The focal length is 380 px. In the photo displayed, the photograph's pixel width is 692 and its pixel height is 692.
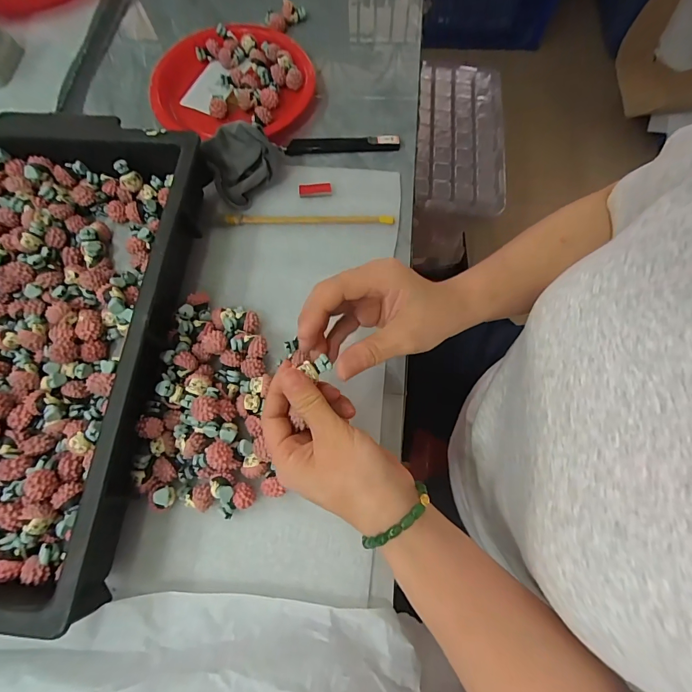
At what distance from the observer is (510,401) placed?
0.952 feet

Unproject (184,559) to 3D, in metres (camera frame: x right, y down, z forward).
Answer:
(-0.123, 0.163, 0.290)

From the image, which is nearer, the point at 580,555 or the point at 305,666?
the point at 580,555

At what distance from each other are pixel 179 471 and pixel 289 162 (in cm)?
32.5

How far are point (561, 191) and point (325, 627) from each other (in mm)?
2199

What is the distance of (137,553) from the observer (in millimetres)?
291

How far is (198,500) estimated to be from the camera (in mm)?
286

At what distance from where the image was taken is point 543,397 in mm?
239

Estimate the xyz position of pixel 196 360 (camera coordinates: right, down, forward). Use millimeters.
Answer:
(-125, 12, 317)

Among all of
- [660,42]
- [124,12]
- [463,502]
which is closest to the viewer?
[463,502]

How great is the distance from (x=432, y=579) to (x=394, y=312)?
0.523 feet

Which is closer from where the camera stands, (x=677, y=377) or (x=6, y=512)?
(x=677, y=377)

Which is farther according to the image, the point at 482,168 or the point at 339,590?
the point at 482,168

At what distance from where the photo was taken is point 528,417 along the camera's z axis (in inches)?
9.93

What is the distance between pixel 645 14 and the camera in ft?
4.030

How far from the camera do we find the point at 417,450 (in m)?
0.642

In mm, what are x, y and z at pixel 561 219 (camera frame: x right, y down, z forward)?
(186, -110, 328)

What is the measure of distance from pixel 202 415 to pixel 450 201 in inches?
27.78

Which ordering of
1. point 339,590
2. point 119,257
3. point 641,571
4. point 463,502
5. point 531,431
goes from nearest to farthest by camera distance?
1. point 641,571
2. point 531,431
3. point 339,590
4. point 119,257
5. point 463,502

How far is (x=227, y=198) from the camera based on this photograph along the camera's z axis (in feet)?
1.250

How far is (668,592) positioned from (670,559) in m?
0.013

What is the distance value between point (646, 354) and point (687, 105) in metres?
1.633

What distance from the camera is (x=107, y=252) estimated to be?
36.8 cm
